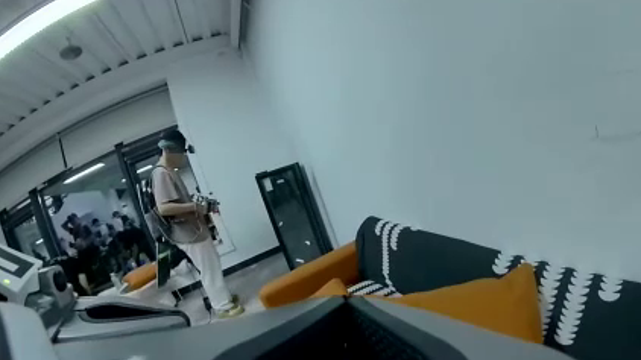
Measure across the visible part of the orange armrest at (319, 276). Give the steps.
True span ≈ 51.6 cm
Opposite edges: (261, 301), (356, 261)
Apparent span = √((356 − 261)² + (301 − 261)²) = 103 px
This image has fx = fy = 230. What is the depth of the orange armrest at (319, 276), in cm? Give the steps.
Distance from the camera = focal length × true span ÷ apparent span = 230 × 51.6 ÷ 103 = 115.2 cm
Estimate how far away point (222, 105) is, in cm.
237.4
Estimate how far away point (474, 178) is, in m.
0.586
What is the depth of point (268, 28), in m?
1.582
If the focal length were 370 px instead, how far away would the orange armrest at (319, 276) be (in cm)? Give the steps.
Distance from the camera = focal length × true span ÷ apparent span = 370 × 51.6 ÷ 103 = 185.4 cm
